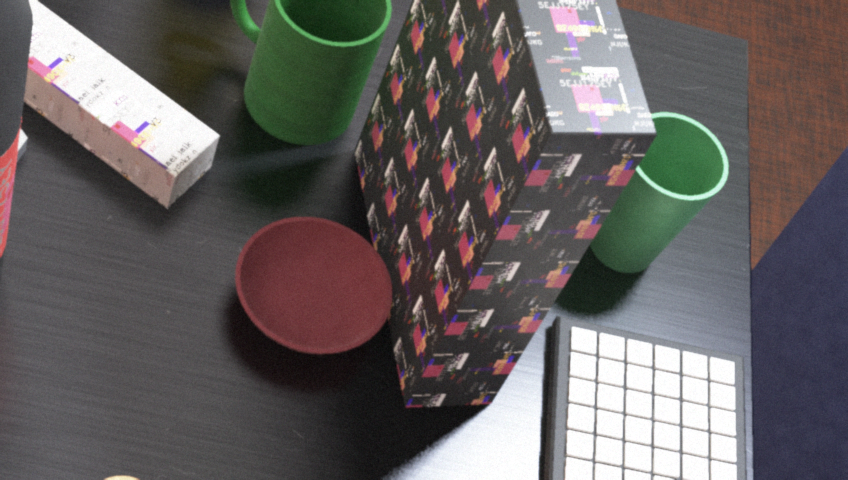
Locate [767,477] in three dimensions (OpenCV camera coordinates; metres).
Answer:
(0.284, 0.196, 1.457)

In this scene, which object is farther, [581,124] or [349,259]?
[349,259]

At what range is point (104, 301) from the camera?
107.2cm

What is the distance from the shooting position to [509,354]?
105.1cm

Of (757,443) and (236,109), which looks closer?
(236,109)

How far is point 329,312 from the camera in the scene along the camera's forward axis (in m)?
1.106

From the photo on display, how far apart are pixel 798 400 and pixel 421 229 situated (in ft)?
1.658

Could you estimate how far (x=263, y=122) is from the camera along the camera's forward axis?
1.172 meters

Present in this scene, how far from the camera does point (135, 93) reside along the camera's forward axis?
1.119 meters

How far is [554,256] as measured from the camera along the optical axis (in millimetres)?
961

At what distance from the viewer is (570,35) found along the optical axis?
2.943 feet

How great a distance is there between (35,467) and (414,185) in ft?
0.907

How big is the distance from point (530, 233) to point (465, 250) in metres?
0.055

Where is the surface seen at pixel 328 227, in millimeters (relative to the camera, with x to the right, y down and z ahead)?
(-60, -8, 1116)

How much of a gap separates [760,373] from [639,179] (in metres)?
0.474

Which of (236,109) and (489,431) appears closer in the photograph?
(489,431)

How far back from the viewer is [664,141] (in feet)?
3.791
